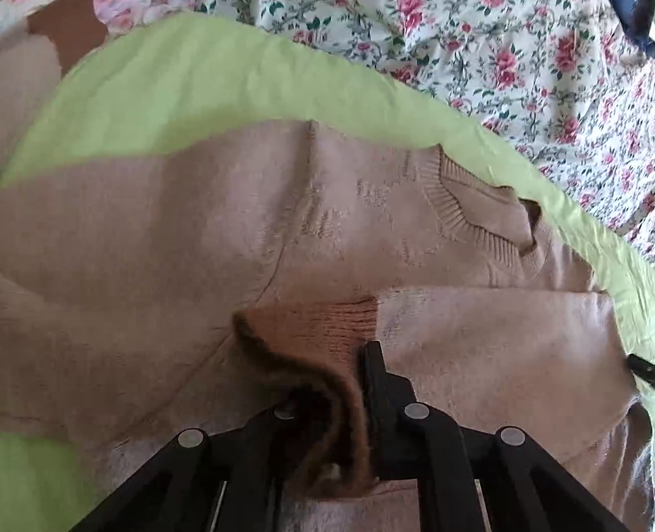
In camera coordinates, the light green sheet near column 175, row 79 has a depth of 192 mm.
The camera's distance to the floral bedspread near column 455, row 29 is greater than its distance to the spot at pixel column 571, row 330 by 61 mm.
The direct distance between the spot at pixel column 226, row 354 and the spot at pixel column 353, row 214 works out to 107 mm.
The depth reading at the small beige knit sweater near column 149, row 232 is 136 mm.
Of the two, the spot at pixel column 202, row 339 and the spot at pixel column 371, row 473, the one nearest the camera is the spot at pixel column 371, row 473.
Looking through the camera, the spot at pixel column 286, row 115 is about 220 mm away.
